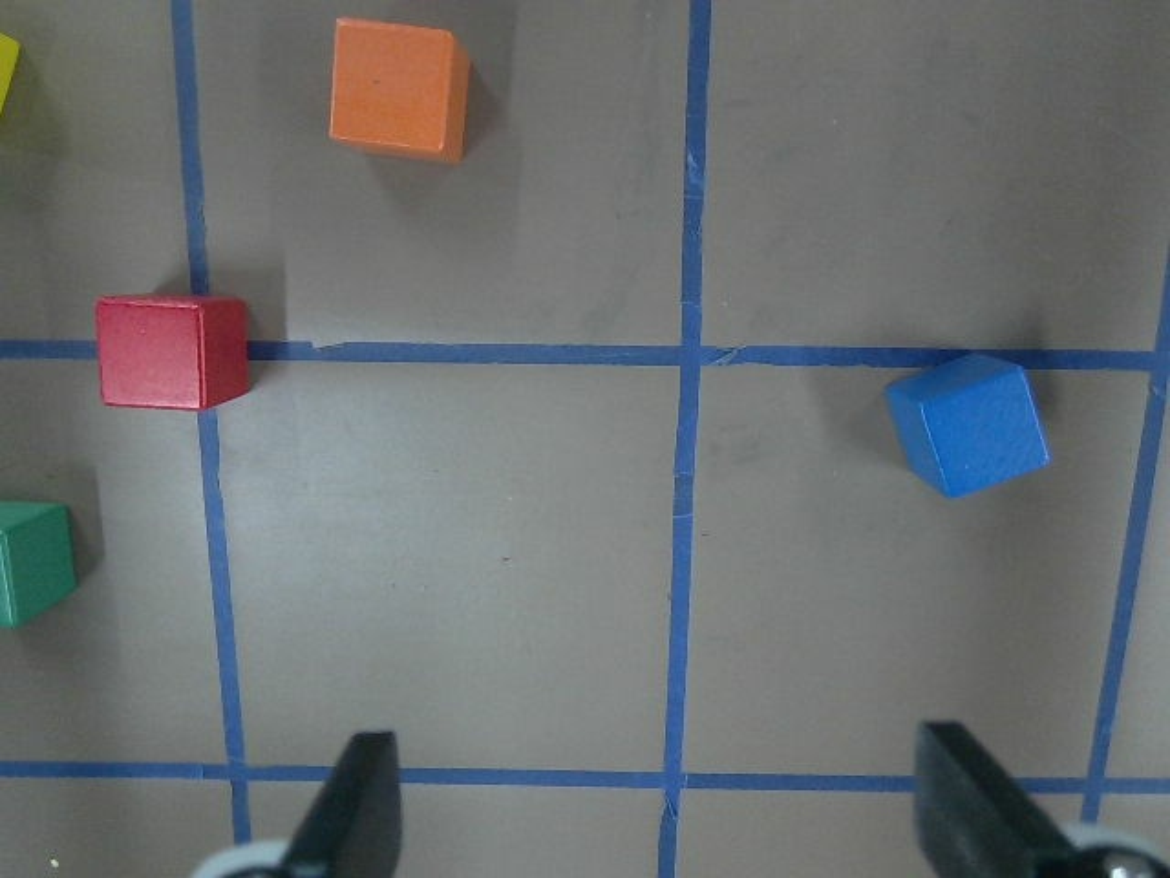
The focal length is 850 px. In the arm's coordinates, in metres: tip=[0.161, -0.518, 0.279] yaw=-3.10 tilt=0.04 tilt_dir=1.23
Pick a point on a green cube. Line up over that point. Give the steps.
Green cube: pixel (39, 577)
Spot straight below the gripper: (620, 472)
Error right in the picture ≈ -0.293 m
Error up in the picture ≈ -0.042 m
Picture right, in the arm's axes = (cos(yaw), sin(yaw)) = (cos(-3.10), sin(-3.10)) = (-0.999, -0.042)
Picture up, in the arm's axes = (-sin(yaw), cos(yaw)) = (0.042, -0.999)
Move = error right × picture right + error up × picture up = -0.293 × (-0.999, -0.042) + (-0.042) × (0.042, -0.999) = (0.291, 0.054) m
Target = tip + move = (0.161, -0.518) + (0.291, 0.054) = (0.452, -0.464) m
Length of the move = √(0.291² + 0.054²) = 0.296 m
Lined up before the move (within 0.02 m)? 0.296 ≥ 0.02, so no
